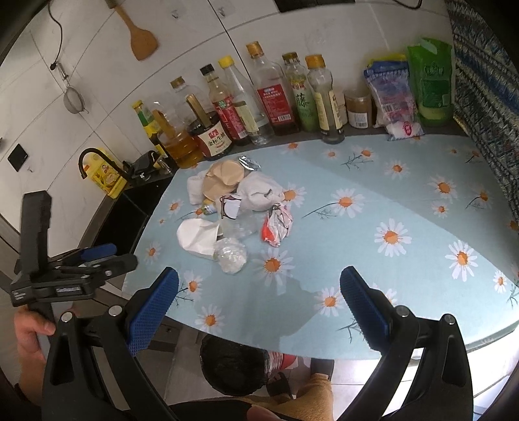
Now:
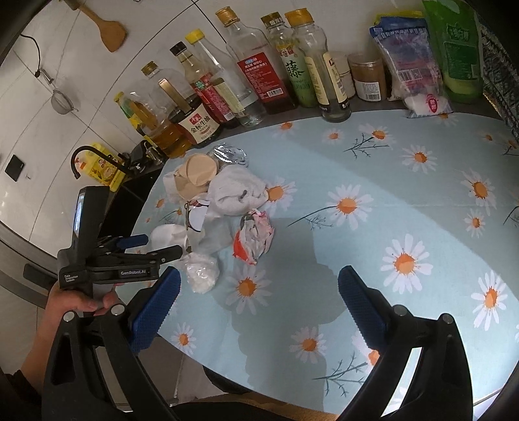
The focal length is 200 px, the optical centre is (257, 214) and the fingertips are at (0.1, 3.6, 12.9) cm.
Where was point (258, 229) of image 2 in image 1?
[283, 216]
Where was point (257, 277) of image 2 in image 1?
[280, 256]
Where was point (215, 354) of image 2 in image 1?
[246, 326]
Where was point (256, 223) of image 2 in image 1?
[282, 212]
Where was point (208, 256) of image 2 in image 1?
[238, 241]
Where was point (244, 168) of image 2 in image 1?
[266, 174]
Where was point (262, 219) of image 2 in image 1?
[285, 210]
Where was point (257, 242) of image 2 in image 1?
[282, 227]
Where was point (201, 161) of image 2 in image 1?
[232, 165]
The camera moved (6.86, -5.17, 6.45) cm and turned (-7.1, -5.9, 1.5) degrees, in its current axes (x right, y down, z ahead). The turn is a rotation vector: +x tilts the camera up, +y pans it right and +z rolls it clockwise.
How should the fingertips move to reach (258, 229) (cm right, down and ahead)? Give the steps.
Match in image 1: (283, 216)
Lens distortion: small
Corrected for the turn = (283, 216) rotated by (7.1, 5.9, -1.5) degrees = (304, 190)
Shift in x = 304 − 258 = 46 px
Pixels from centre = 304 − 257 = 47 px
Depth = (focal length × move right − pixels from centre × move ahead) / shift = (200 × 6.86 − 47 × 6.45) / 46 = (1372 − 303.15) / 46 = 1068.85 / 46 = 23.2 cm
Right of the camera = (x − centre x) × depth / focal length = (258 − 257) × 23.2 / 200 = 0.1 cm
Down from the camera = (y − centre y) × depth / focal length = (229 − 214) × 23.2 / 200 = 1.7 cm
Offset = (right, down, depth) − fingertips = (0.1, 1.7, 23.2) − (0.1, 3.6, 12.9) = (0.0, -1.9, 10.3) cm
Between the fingers? no
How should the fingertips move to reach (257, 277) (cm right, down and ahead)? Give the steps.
Match in image 1: (280, 256)
Lens distortion: small
Corrected for the turn = (280, 256) rotated by (7.1, 5.9, -1.5) degrees = (301, 230)
Shift in y = 230 − 277 = -47 px
Pixels from centre = 230 − 214 = 16 px
Depth = (focal length × move down − pixels from centre × move ahead) / shift = (200 × (-5.17) − 16 × 6.45) / (-47) = (-1034 − 103.2) / (-47) = -1137.2 / (-47) = 24.2 cm
Right of the camera ≈ 0.0 cm
Down from the camera ≈ 7.9 cm
Offset = (right, down, depth) − fingertips = (0.0, 7.9, 24.2) − (0.1, 3.6, 12.9) = (-0.1, 4.3, 11.3) cm
Between the fingers? no
